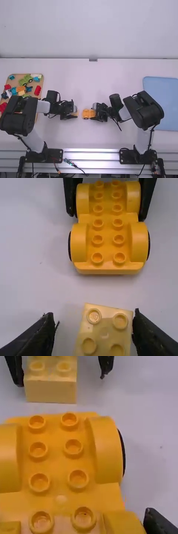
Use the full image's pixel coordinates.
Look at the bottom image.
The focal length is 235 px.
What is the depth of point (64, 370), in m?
0.142
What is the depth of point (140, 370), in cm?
17.6
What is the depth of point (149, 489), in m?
0.121
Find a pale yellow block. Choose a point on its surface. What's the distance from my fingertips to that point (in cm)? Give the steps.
Where the fingertips would meet: pixel (69, 523), depth ~ 9.5 cm
Pale yellow block: pixel (50, 389), depth ~ 14.6 cm
Ahead = object depth - fingertip depth = 14.6 - 9.5 = 5.1 cm
Right of the fingertips ~ -1.2 cm
Down from the fingertips ~ -6.5 cm
Total distance = sqrt(ahead**2 + right**2 + down**2) = sqrt(5.1**2 + (-1.2)**2 + (-6.5)**2) = 8.3 cm
